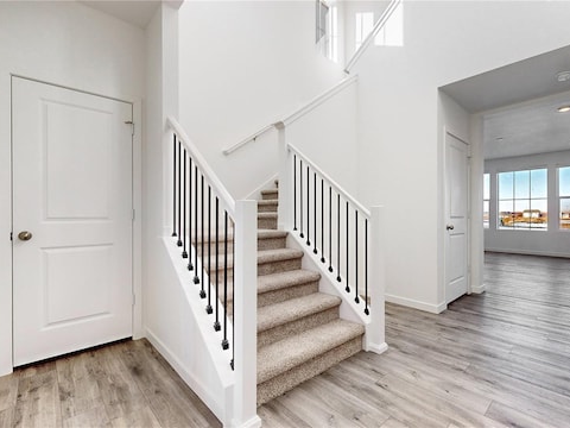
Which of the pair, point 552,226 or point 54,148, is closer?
point 54,148

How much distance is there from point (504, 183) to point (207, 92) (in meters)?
7.71

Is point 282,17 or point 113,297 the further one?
point 282,17

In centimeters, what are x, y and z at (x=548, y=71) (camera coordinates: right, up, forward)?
(242, 131, 265)

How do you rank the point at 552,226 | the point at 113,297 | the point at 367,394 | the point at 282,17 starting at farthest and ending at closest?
the point at 552,226, the point at 282,17, the point at 113,297, the point at 367,394

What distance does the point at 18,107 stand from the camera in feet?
7.68

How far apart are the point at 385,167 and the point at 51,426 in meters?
3.43

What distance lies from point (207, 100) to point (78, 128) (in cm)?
136

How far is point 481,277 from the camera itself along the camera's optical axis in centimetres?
385

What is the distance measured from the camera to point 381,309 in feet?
7.66

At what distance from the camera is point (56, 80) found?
2455 mm

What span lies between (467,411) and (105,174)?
114 inches

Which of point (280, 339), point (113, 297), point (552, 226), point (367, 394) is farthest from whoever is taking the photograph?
point (552, 226)

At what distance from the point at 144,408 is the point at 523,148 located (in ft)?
25.9

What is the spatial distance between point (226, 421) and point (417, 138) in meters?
3.05

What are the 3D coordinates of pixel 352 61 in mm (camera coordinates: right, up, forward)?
(914, 2038, 4163)

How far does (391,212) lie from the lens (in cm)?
359

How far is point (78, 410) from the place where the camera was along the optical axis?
1.84 m

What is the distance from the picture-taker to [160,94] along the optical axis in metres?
2.46

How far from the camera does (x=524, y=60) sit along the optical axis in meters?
2.50

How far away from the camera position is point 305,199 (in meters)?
3.52

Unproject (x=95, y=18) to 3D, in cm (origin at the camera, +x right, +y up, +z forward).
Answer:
(-140, 147, 257)
